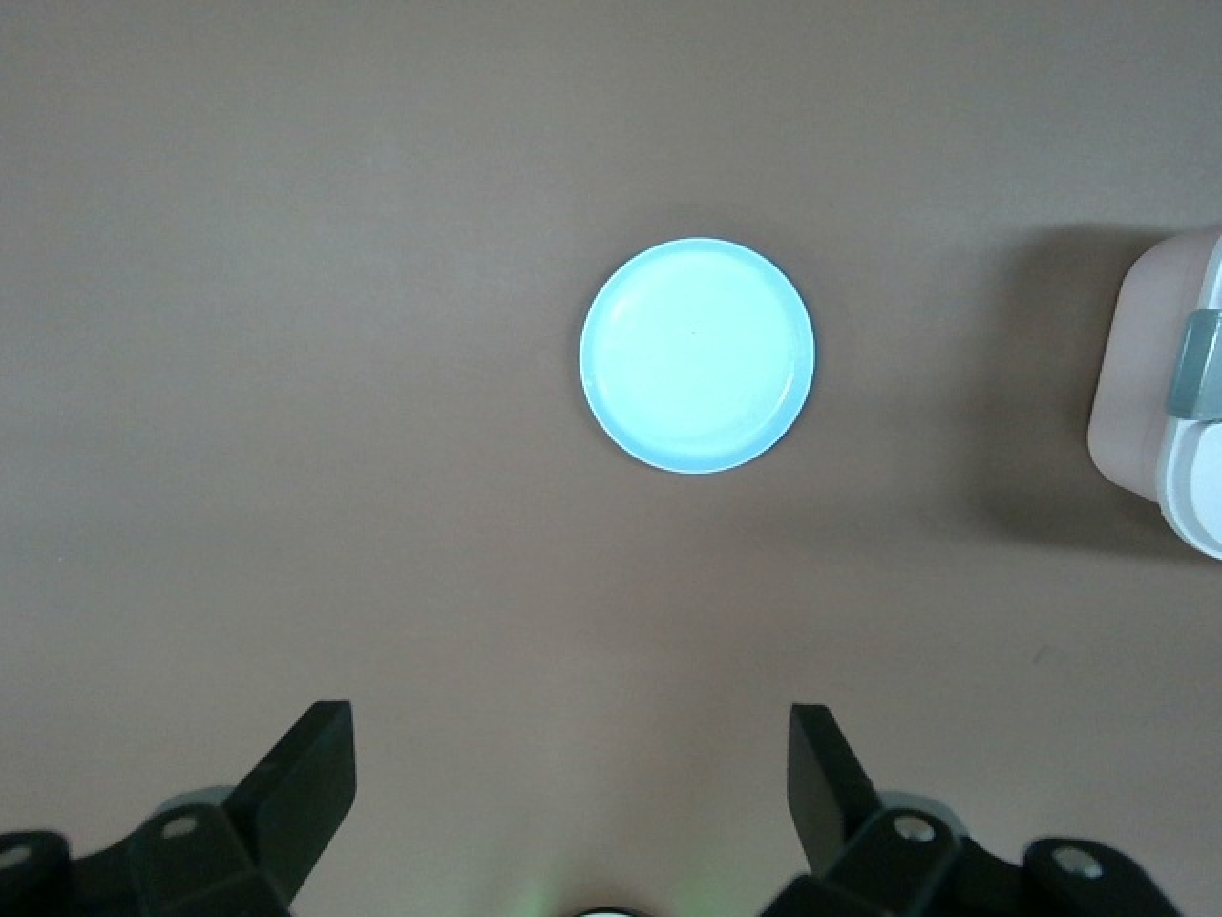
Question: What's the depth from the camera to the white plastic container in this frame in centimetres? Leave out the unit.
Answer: 48.6

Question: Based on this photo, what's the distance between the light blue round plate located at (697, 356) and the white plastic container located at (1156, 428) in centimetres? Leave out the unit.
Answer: 32.1

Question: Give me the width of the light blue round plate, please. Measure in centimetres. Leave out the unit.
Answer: 18.6

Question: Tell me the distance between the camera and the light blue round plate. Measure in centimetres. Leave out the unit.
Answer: 60.3

